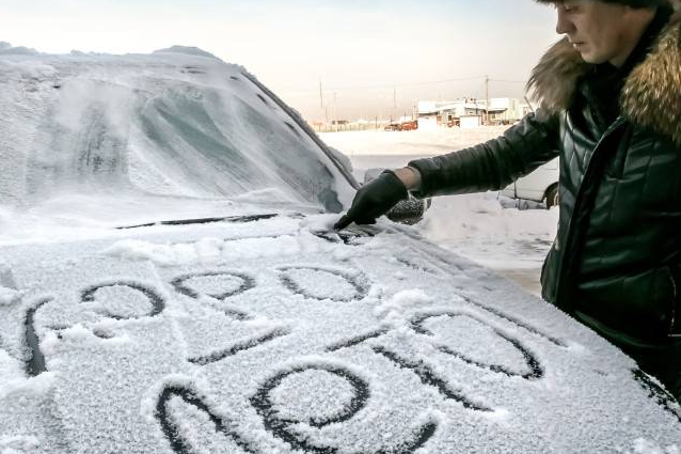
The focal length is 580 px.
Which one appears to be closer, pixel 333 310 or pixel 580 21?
pixel 333 310

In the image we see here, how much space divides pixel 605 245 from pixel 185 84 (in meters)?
1.75

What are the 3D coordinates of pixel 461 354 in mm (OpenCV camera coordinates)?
(226, 241, 1130)

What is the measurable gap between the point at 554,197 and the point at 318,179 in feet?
22.7

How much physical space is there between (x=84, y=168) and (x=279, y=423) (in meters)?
1.39

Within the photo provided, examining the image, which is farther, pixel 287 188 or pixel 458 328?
pixel 287 188

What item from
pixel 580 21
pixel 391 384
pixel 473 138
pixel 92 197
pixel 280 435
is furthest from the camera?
pixel 473 138

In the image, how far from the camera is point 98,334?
3.50 ft

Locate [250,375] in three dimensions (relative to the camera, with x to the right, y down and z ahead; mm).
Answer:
(-157, 256, 989)

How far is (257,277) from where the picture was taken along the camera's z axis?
1.38 m

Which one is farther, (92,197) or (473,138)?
(473,138)

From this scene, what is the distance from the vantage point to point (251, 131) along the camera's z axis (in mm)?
2490

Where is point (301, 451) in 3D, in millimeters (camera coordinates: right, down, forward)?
(-57, 317, 820)

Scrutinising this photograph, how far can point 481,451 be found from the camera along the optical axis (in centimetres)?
86

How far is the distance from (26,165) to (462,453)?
1667mm

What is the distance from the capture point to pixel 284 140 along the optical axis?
2.59 m

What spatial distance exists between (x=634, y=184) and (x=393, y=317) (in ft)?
2.47

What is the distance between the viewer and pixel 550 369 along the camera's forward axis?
1.12m

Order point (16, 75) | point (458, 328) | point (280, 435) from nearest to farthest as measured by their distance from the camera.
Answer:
point (280, 435) < point (458, 328) < point (16, 75)

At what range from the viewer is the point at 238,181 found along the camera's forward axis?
217 cm

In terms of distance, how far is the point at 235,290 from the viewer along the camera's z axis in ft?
4.30

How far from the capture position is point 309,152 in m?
2.64

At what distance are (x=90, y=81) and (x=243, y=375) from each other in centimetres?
177
